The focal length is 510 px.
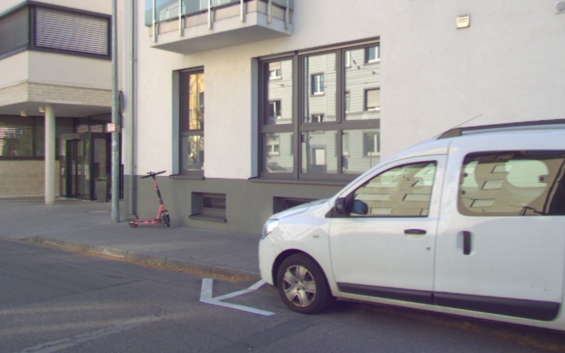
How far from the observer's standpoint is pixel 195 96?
11429mm

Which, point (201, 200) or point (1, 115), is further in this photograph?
point (1, 115)

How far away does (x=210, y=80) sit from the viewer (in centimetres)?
1072

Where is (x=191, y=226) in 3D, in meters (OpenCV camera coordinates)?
(-1.75, 0.94, 9.99)

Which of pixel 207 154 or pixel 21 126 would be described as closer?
pixel 207 154

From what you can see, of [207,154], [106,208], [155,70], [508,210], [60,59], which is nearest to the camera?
[508,210]

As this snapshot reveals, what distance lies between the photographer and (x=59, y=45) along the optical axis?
16.7m

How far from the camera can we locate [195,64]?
37.2 ft

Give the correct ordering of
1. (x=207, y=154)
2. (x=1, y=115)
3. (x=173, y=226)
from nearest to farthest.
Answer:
(x=173, y=226) → (x=207, y=154) → (x=1, y=115)

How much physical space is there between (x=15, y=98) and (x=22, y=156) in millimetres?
5045

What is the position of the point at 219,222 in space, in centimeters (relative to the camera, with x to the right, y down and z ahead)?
(-126, 90, 1035)

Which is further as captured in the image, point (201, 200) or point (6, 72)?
point (6, 72)

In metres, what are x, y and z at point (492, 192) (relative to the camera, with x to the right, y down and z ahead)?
(1.72, 0.13, 4.09)

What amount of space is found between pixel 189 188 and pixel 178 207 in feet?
1.74

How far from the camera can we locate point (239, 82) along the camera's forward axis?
33.5ft

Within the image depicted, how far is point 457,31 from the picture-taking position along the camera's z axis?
289 inches

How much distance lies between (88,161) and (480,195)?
1731cm

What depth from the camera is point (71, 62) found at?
1700cm

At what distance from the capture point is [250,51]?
32.7 ft

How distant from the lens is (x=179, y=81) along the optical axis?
38.6 feet

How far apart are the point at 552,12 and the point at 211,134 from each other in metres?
6.74

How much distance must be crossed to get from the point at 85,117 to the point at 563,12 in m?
20.8

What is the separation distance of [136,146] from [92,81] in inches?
248
